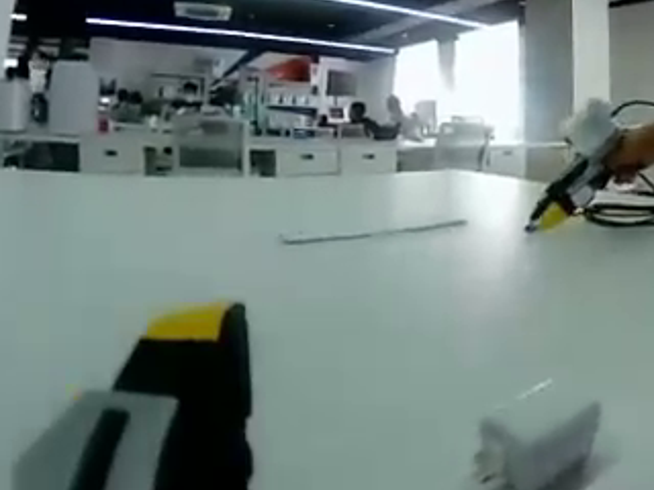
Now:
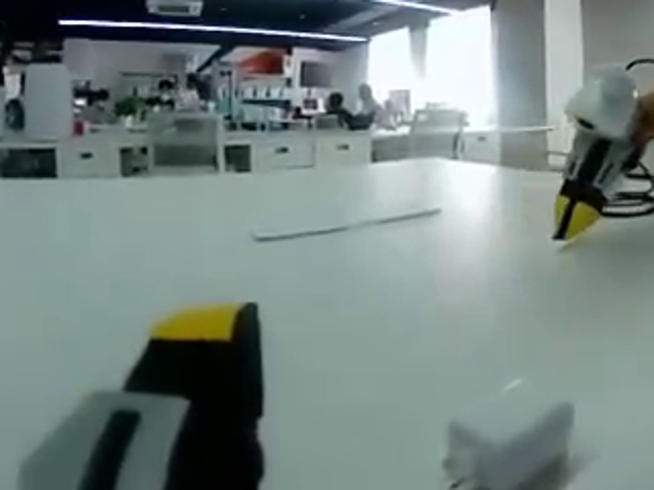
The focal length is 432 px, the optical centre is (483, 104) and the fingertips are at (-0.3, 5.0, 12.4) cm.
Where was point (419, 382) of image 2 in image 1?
[446, 383]
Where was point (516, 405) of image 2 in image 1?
[543, 404]
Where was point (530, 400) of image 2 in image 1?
[558, 399]
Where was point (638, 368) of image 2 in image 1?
out of view
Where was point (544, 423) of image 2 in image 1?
[572, 422]
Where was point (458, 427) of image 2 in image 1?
[491, 424]
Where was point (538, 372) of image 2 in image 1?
[563, 376]
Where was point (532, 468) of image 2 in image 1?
[557, 466]
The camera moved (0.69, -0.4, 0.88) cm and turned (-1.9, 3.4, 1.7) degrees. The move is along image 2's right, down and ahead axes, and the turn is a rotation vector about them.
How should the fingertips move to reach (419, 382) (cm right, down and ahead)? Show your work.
In image 1: (446, 383)
Lens distortion: too large to triangulate
Depth by eye ≈ 21.9 cm
Right of the camera ≈ -3.8 cm
Down from the camera ≈ 16.8 cm
From the fingertips = (right, down, depth) − fingertips = (-3.8, 16.8, 21.9) − (-0.3, 5.0, 12.4) = (-3.5, 11.8, 9.5) cm
Between the fingers? no
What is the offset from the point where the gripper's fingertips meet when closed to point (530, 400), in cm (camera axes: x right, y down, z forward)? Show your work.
In image 1: (558, 399)
Lens distortion: large, but it has little effect on this depth
With the camera's turn undone = (558, 399) rotated by (1.9, -3.4, -1.7) degrees = (539, 374)
Shift in y = 374 − 400 = -26 px
Pixels from centre = 374 − 104 = 270 px
Depth = (focal length × move down − pixels from centre × move ahead) / shift = (432 × (-0.4) − 270 × 0.88) / (-26) = (-172.8 − 237.6) / (-26) = -410.4 / (-26) = 15.8 cm
Right of the camera ≈ 2.1 cm
Down from the camera ≈ 13.2 cm
From the fingertips = (right, down, depth) − fingertips = (2.1, 13.2, 15.8) − (-0.3, 5.0, 12.4) = (2.4, 8.2, 3.4) cm
Between the fingers? no
